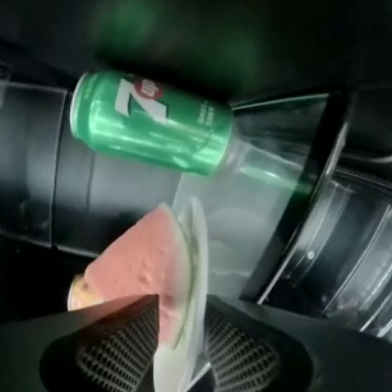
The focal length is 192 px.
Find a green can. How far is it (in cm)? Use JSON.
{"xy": [150, 120], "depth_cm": 11.0}
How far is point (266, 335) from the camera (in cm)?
5.8
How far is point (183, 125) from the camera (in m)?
0.114
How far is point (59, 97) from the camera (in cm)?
20.5
